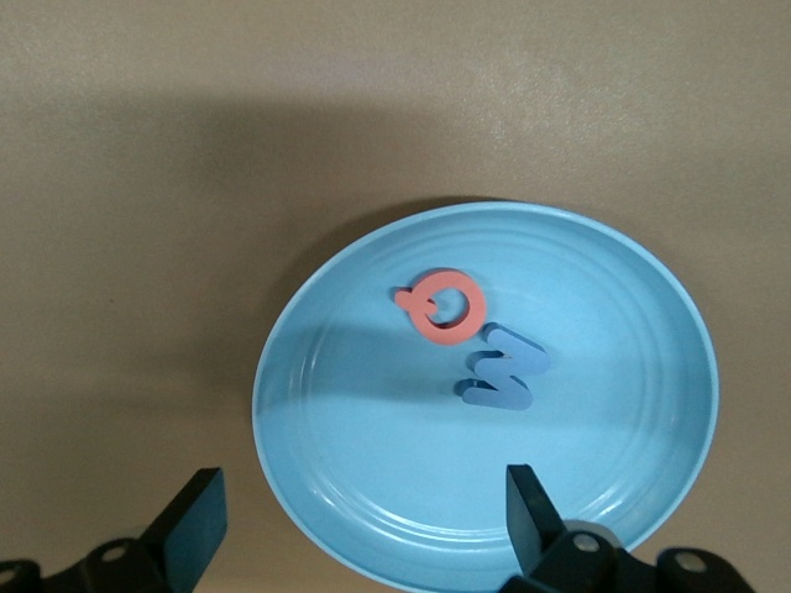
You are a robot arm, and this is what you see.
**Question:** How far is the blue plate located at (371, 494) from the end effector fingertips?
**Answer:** 8.3 centimeters

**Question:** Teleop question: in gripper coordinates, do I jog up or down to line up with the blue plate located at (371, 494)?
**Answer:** down

